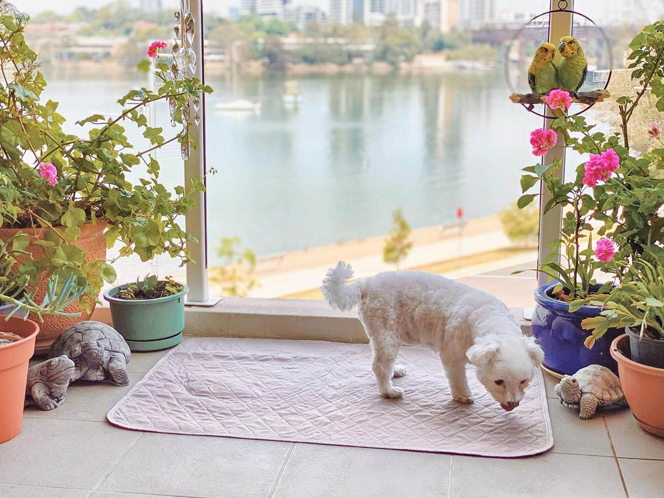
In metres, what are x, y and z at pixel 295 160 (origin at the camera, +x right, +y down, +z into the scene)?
(-0.80, -1.95, 16.41)

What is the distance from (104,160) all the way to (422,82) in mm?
14528

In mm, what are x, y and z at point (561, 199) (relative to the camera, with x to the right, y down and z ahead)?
(770, -165, 2517)

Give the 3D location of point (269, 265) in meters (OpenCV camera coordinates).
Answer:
(-1.18, 0.32, 14.26)

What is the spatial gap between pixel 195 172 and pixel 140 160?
0.90 ft

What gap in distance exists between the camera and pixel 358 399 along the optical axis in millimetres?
2474

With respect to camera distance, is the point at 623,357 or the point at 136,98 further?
the point at 136,98

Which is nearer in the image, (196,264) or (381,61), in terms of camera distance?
(196,264)

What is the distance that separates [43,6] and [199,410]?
543 inches

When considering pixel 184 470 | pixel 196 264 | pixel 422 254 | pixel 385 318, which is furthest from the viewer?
pixel 422 254

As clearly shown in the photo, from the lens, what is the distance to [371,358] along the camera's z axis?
8.51 ft

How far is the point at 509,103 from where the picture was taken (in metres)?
15.7

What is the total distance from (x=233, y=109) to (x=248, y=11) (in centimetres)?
207

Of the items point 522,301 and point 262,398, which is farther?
point 522,301

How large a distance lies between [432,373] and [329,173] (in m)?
13.9

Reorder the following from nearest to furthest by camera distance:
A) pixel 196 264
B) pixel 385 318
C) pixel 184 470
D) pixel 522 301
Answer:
1. pixel 184 470
2. pixel 385 318
3. pixel 196 264
4. pixel 522 301

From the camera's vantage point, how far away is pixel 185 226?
3.11 m

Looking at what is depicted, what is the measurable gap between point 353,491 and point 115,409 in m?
0.89

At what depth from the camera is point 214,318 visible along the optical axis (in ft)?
10.1

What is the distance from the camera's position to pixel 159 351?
2.90 metres

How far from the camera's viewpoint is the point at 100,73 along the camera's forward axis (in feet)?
48.5

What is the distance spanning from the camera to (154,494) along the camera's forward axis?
188cm

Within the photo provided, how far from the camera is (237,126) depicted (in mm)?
16665
